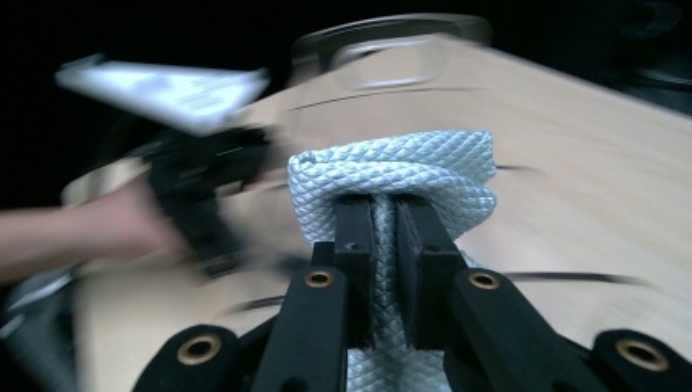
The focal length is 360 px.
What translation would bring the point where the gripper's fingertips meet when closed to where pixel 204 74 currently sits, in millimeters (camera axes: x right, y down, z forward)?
(-93, -79, 98)

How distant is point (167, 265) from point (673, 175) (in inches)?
18.71

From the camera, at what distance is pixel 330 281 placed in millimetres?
67

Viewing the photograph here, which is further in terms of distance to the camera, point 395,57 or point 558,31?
point 558,31

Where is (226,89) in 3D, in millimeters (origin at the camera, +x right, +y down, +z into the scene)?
(-71, -63, 209)

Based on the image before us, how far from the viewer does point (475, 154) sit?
0.103 metres

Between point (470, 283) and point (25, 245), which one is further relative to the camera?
point (25, 245)

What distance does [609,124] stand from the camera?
0.391 m

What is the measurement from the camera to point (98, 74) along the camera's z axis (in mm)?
175

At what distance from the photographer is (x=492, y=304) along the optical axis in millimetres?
61

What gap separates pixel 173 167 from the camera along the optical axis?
22.5cm

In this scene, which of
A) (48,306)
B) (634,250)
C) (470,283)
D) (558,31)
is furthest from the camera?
(558,31)

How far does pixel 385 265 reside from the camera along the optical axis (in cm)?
9.2

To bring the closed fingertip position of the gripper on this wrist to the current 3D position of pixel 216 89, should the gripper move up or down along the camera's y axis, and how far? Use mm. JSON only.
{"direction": "up", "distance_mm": 69}

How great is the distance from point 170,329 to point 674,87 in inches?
80.12

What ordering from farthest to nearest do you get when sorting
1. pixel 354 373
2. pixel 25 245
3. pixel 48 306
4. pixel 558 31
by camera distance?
pixel 558 31 → pixel 48 306 → pixel 25 245 → pixel 354 373

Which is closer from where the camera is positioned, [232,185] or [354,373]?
[354,373]

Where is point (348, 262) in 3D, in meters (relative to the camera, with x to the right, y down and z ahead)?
(0.001, 0.014, 0.073)

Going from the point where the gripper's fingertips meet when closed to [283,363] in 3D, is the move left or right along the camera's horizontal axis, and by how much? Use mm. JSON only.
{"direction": "left", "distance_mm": 18}

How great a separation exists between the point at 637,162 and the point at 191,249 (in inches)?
15.98

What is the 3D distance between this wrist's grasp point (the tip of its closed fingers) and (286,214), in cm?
24.8

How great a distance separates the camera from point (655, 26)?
4.923ft

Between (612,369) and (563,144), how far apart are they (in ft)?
1.271

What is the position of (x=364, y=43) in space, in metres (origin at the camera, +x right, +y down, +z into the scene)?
(0.016, -0.126, 0.292)

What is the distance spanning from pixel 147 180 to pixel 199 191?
32 millimetres

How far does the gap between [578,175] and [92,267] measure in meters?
0.475

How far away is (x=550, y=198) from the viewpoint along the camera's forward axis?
0.325 m
